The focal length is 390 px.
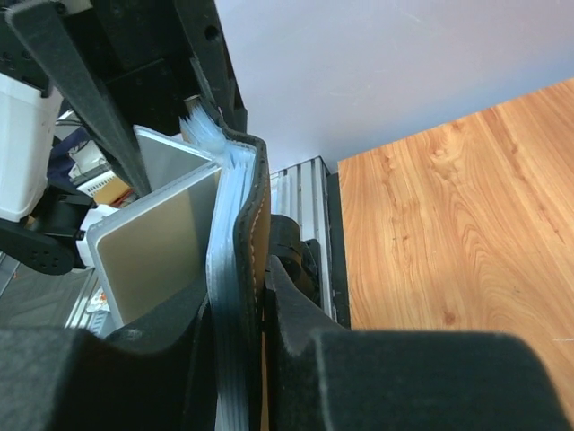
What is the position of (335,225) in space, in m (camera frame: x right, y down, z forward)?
(0.078, 0.017, 0.630)

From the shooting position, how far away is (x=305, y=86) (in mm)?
654

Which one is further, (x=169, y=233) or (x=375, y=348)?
(x=169, y=233)

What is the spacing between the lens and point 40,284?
2.782 metres

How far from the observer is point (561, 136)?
21.19 inches

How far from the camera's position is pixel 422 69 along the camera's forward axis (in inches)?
24.72

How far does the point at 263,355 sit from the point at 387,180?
56.8 cm

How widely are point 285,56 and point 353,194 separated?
0.250 meters

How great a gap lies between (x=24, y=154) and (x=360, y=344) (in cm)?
40.5

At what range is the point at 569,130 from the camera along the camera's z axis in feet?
1.768

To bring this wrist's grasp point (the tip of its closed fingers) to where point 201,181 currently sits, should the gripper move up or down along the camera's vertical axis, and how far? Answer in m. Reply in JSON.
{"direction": "up", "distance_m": 0.029}

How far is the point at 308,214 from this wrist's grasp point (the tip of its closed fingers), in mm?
522

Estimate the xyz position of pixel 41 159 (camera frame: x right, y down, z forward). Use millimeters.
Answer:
(-239, -55, 359)

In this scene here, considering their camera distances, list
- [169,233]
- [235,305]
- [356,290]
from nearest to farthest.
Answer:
[235,305] < [169,233] < [356,290]

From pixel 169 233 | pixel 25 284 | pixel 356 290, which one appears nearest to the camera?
pixel 169 233

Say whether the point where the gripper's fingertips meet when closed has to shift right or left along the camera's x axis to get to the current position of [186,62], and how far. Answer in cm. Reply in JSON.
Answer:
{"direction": "left", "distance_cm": 4.0}

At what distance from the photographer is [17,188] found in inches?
14.43

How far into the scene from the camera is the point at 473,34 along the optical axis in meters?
0.589

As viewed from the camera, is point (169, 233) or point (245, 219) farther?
point (169, 233)

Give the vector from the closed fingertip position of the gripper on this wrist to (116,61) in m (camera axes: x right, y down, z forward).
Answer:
(-0.072, -0.098, 0.043)

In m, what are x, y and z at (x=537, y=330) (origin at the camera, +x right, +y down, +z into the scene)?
(0.250, 0.115, 0.400)

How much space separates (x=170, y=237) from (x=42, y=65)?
0.125m

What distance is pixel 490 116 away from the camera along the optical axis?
0.622 metres

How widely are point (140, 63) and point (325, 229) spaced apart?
0.462 meters

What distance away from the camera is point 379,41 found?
600mm

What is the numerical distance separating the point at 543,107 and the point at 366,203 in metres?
0.288

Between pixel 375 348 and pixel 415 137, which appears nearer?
pixel 375 348
